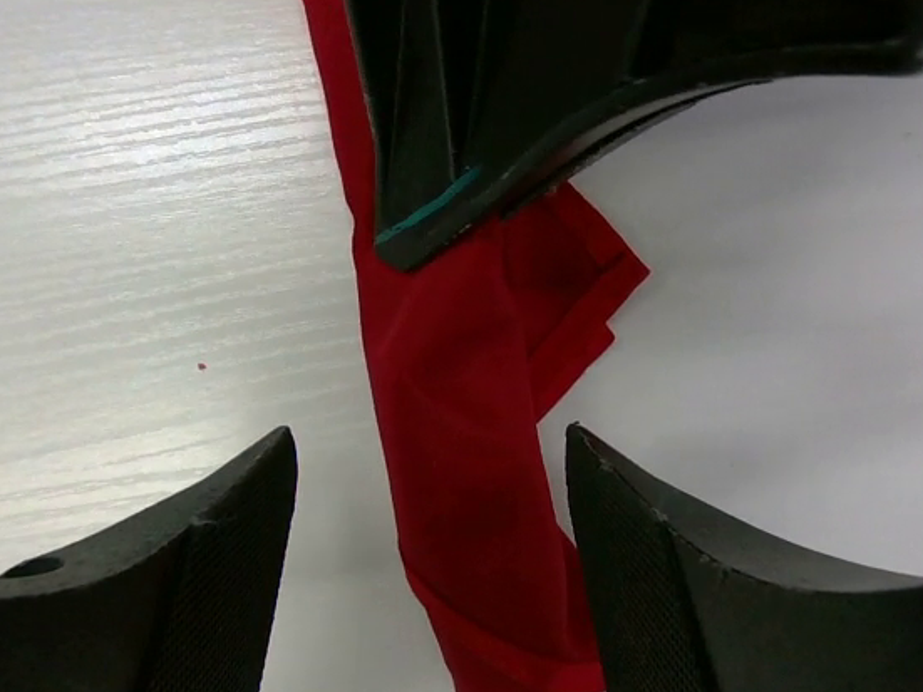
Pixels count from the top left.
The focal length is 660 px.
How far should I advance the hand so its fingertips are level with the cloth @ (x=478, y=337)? 2.7 centimetres
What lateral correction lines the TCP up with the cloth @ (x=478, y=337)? Right: 1.3 centimetres
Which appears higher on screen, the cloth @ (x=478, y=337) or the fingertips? The cloth @ (x=478, y=337)
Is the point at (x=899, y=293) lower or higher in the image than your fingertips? Higher
